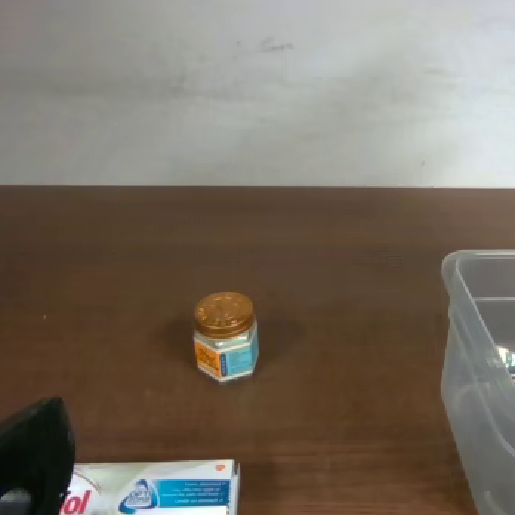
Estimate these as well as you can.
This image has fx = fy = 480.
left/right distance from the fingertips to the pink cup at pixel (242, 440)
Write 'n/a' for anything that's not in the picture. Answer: n/a
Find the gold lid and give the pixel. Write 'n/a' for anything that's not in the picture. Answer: (225, 335)
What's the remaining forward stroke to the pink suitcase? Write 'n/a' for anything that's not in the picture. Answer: n/a
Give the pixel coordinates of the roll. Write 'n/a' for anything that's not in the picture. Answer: n/a
